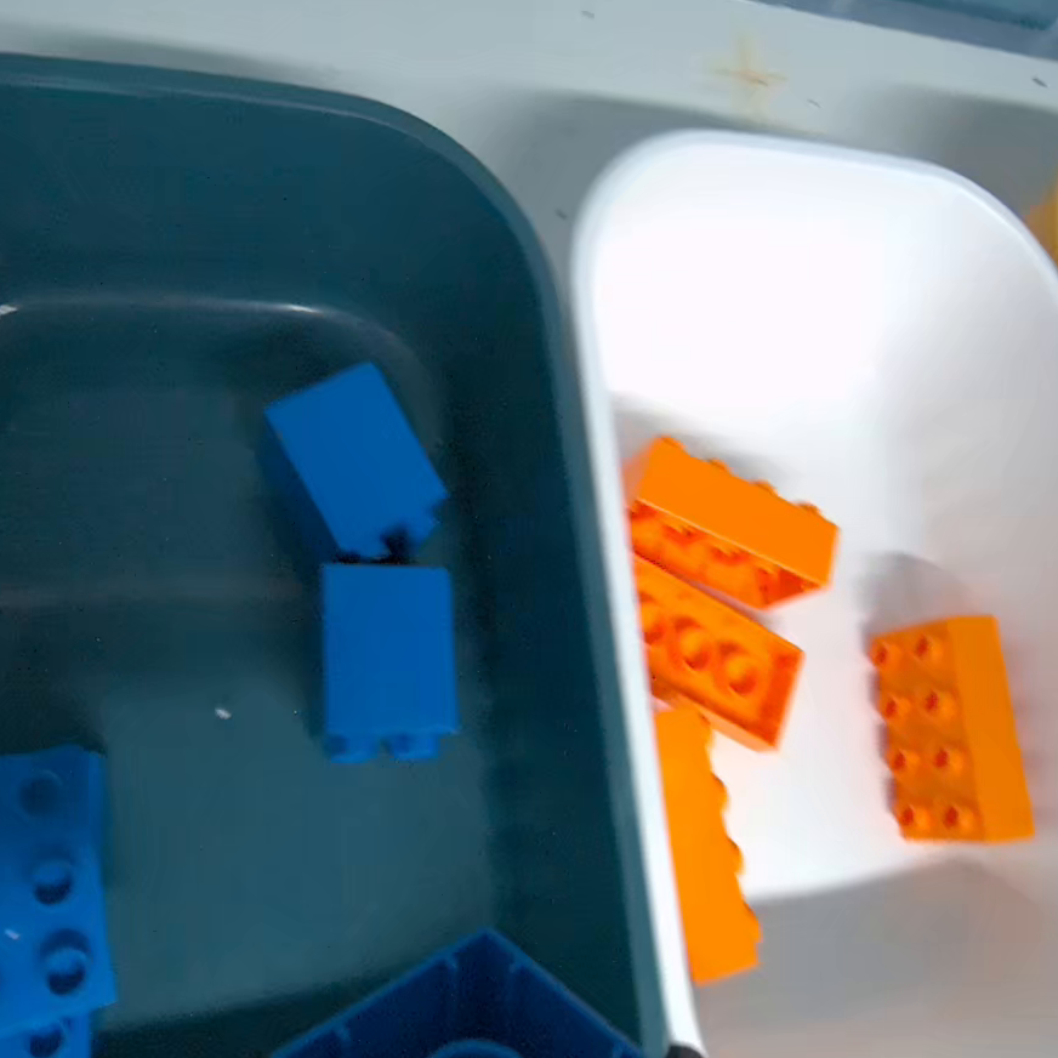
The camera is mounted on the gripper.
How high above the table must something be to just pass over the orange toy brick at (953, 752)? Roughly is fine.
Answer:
around 4 cm
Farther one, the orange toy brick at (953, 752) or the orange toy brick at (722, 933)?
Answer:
the orange toy brick at (953, 752)
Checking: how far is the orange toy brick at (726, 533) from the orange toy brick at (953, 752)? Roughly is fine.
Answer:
around 9 cm
